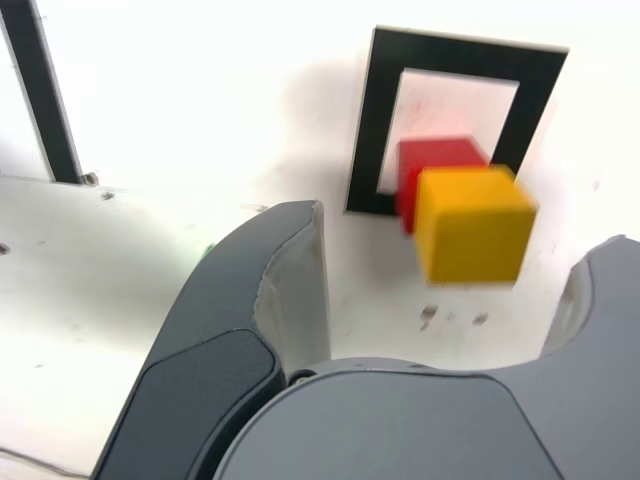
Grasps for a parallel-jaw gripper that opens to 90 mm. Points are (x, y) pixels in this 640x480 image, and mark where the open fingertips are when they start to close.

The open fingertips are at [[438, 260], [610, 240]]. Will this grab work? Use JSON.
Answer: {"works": false, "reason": "finger_hits_object"}

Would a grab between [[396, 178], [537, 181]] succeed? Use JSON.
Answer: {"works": true}

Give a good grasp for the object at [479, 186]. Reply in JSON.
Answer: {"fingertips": [[367, 207], [556, 208]]}

